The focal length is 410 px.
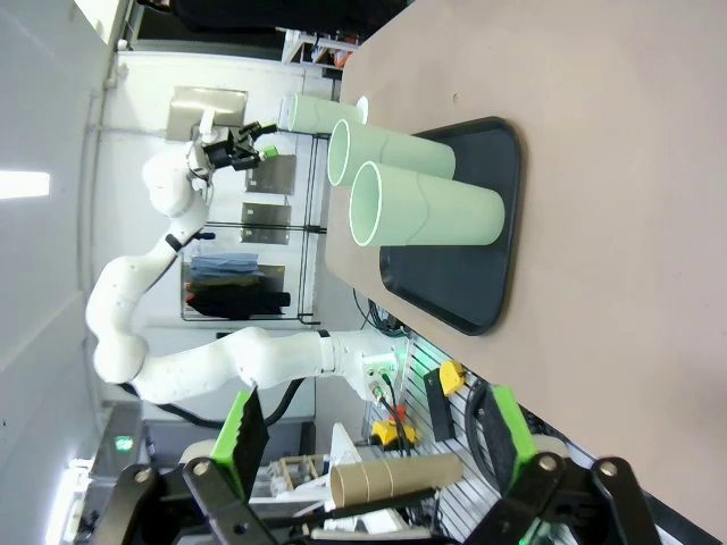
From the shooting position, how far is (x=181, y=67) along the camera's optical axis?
141.97 inches

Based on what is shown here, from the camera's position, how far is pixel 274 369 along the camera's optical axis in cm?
86.9

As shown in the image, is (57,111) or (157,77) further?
(157,77)

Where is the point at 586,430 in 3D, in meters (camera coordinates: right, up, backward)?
(0.200, -0.132, -0.323)

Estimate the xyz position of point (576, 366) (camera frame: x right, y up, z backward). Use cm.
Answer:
(19.4, -7.4, -34.4)

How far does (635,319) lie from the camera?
28.6 centimetres

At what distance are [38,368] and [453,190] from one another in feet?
11.315

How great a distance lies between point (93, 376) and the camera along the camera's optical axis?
3.844 metres

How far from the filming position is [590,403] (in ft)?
1.063

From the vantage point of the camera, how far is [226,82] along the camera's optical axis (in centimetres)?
379.4

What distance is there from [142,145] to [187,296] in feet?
5.449

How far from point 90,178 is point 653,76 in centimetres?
439.0

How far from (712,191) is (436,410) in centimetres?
68.6

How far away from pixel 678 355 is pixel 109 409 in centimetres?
529.5

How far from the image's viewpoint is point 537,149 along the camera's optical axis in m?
0.392

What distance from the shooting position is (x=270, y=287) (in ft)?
14.079

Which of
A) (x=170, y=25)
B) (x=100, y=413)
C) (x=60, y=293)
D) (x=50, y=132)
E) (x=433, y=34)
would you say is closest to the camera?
(x=433, y=34)

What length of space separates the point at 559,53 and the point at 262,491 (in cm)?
390.7

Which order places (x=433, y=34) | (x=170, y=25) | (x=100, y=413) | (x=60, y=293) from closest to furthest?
1. (x=433, y=34)
2. (x=60, y=293)
3. (x=170, y=25)
4. (x=100, y=413)

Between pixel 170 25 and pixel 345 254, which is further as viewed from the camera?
pixel 170 25

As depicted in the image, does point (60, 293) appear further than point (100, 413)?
No

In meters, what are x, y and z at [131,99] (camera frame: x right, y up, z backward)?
(-2.447, 1.941, -3.494)

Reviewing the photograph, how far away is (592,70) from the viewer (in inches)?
12.28
